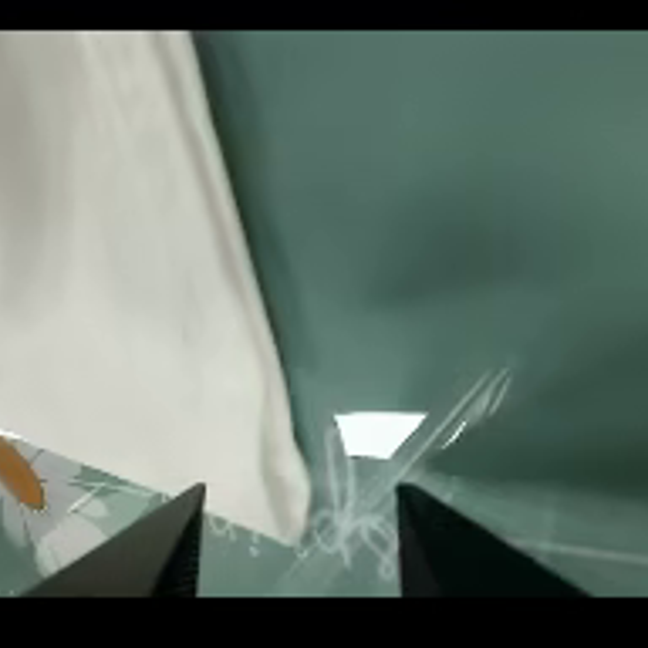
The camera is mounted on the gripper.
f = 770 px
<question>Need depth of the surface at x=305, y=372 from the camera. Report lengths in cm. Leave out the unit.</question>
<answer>18.8</answer>
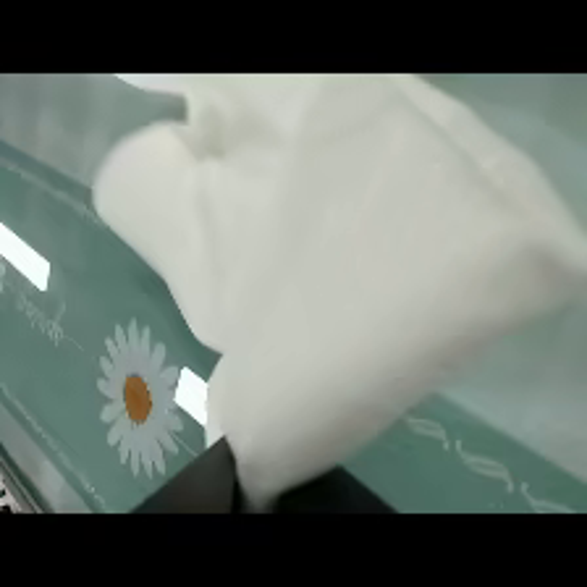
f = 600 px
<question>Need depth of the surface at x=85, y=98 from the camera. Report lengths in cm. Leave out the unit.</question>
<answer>48.6</answer>
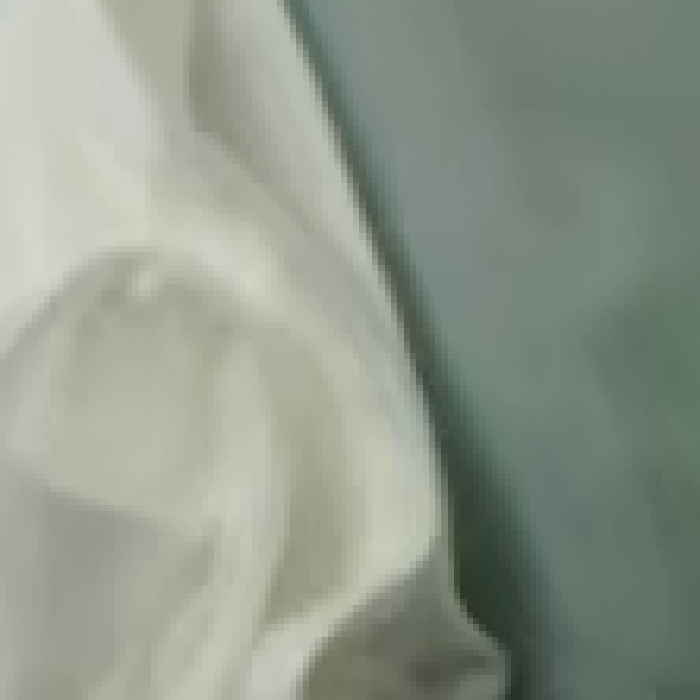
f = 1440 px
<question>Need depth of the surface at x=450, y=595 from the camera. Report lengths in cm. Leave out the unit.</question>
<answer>15.9</answer>
